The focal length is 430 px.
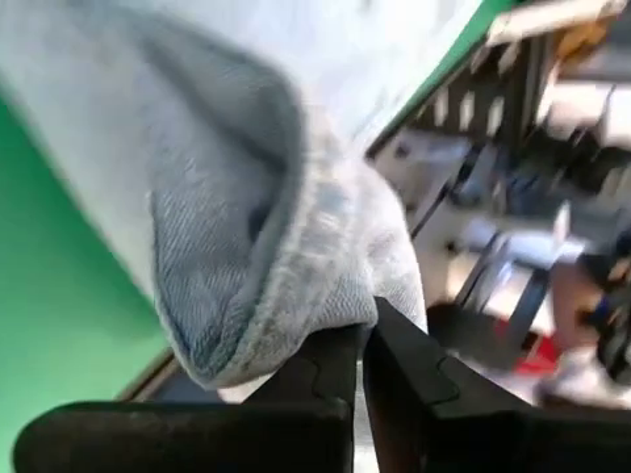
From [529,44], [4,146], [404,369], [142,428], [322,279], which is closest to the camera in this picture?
[142,428]

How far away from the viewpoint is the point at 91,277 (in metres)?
0.20

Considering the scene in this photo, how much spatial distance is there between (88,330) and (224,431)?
0.669ft

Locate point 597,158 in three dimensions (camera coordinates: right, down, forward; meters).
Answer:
(0.403, -0.112, 0.615)

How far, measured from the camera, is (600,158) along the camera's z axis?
61.2cm

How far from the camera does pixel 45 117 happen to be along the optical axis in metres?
0.15

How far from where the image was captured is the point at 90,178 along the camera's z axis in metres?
0.17

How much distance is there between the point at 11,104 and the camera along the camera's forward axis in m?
0.15

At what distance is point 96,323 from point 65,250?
0.146ft

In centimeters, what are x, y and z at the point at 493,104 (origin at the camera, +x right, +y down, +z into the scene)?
(26.0, -19.3, 62.7)

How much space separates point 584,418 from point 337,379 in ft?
0.12

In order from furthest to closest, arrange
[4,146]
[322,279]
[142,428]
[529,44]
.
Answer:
[529,44] → [4,146] → [322,279] → [142,428]

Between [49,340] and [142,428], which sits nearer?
[142,428]

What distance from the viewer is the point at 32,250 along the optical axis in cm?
17.4

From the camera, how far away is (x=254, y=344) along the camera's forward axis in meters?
0.09

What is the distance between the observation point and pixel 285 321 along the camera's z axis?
8.8cm

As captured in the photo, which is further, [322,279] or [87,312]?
[87,312]

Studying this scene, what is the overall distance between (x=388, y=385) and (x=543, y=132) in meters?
0.73

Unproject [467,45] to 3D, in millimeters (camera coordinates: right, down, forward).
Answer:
(156, -197, 442)

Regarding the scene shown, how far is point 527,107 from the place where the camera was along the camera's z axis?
0.62 meters

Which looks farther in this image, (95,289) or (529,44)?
(529,44)

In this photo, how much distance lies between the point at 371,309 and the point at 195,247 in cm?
4.3
